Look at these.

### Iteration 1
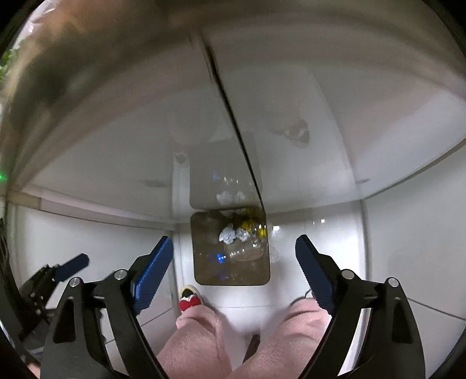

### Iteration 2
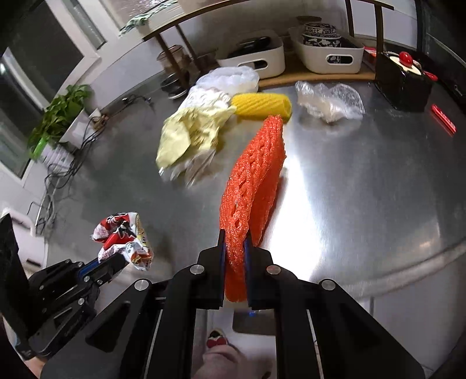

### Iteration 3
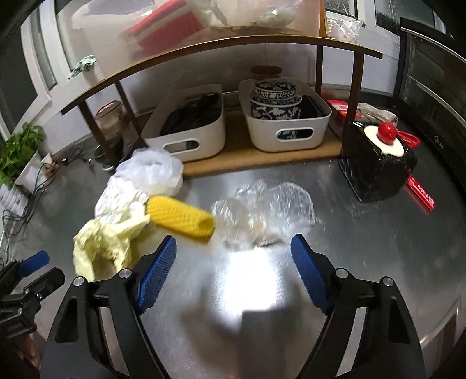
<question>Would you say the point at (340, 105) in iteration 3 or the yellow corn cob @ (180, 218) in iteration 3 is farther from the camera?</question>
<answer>point at (340, 105) in iteration 3</answer>
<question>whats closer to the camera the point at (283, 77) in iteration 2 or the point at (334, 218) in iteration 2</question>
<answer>point at (334, 218) in iteration 2</answer>
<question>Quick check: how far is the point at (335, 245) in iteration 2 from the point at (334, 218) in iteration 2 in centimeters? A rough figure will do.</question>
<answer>3</answer>
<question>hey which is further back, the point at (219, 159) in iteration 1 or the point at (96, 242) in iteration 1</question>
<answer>point at (96, 242) in iteration 1</answer>
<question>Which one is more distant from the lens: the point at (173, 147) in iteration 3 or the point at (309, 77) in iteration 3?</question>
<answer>point at (309, 77) in iteration 3</answer>
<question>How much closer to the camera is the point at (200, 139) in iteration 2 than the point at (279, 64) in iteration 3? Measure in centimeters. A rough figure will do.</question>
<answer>11</answer>
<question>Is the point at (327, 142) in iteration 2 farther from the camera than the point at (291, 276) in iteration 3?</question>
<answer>Yes.</answer>
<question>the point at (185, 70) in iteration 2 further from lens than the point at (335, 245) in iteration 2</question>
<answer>Yes.</answer>
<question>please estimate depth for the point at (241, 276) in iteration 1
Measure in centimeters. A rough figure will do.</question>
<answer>42</answer>
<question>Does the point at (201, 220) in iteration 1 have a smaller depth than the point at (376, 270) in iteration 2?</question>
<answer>No.</answer>
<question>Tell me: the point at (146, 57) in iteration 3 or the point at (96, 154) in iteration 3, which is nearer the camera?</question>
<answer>point at (146, 57) in iteration 3</answer>
